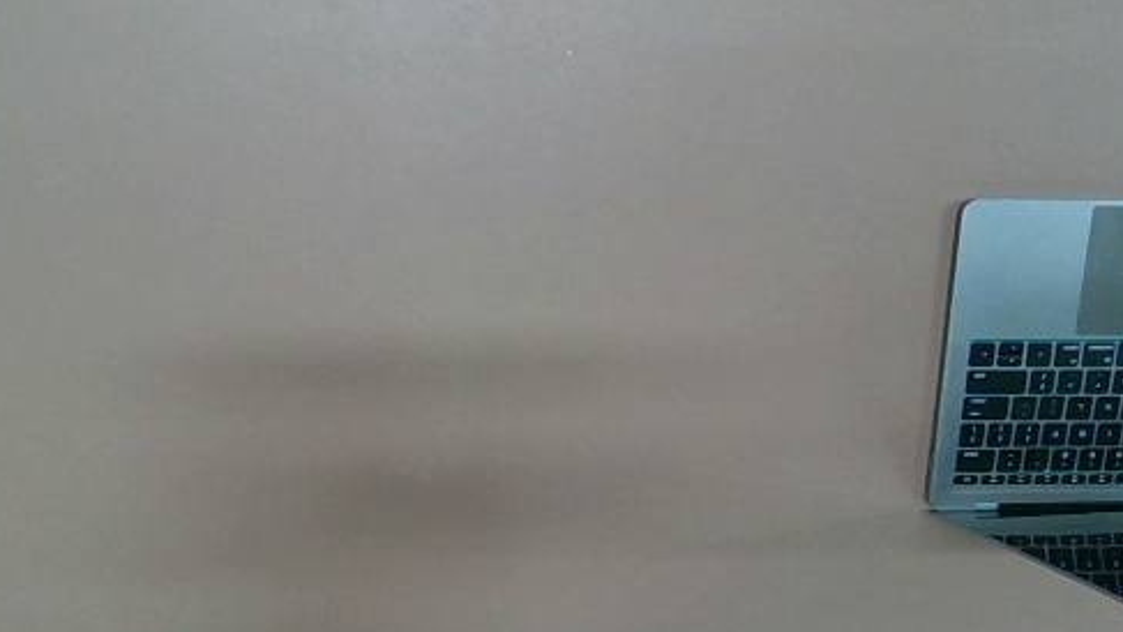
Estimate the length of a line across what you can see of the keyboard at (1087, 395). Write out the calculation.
True span ≈ 9.9 cm
Endpoints: (1087, 486), (1088, 343)
Apparent span = √((1088 - 1087)² + (486 - 343)²) = 143 px
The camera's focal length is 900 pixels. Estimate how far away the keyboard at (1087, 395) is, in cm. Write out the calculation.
Depth = focal length · true span / apparent span = 900 · 9.9 / 143 = 62.3 cm
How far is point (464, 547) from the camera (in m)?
0.601
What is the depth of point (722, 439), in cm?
59.0
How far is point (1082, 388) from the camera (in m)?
0.586
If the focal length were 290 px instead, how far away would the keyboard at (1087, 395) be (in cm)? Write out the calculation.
Depth = focal length · true span / apparent span = 290 · 9.9 / 143 = 20.1 cm
